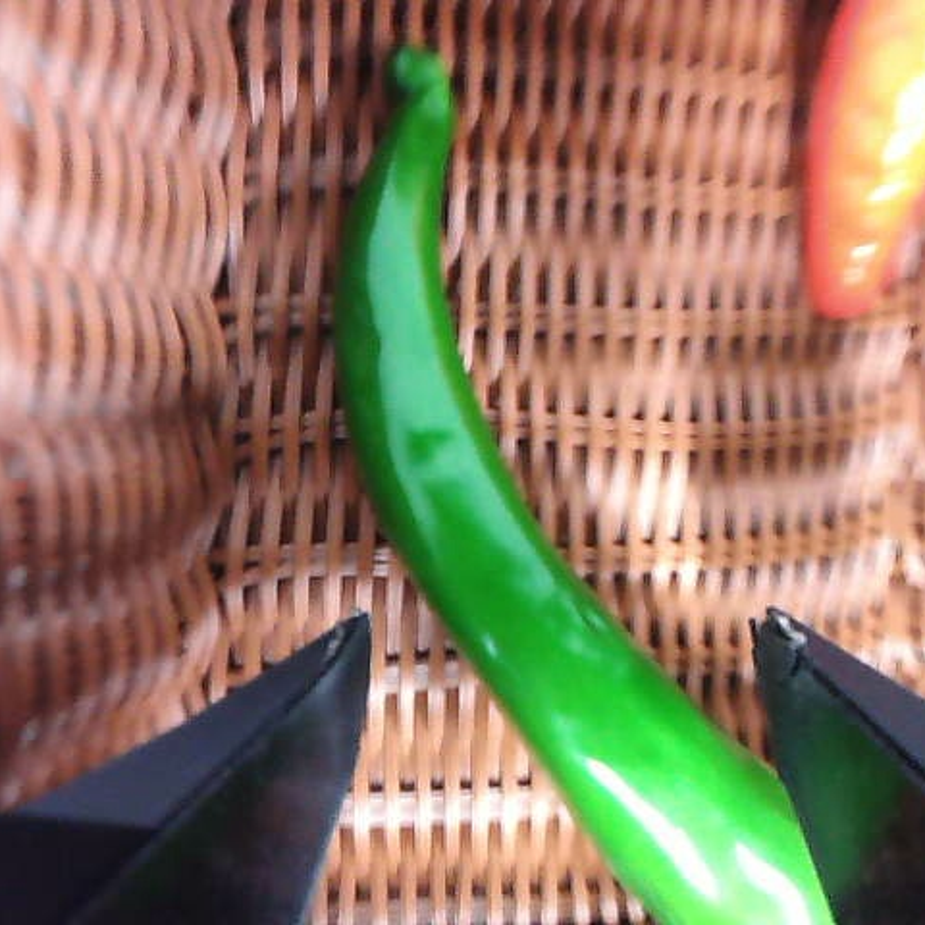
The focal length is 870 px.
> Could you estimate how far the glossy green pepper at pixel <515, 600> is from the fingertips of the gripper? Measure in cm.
1.0 cm
